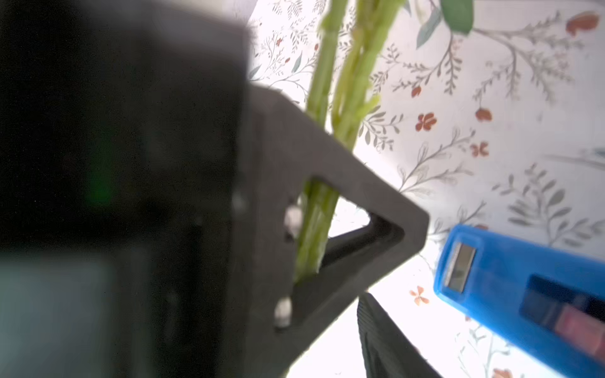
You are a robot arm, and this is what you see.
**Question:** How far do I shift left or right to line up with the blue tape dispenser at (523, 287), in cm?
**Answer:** 11.9cm to the right.

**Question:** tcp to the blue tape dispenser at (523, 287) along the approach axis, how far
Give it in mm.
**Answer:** 16mm.

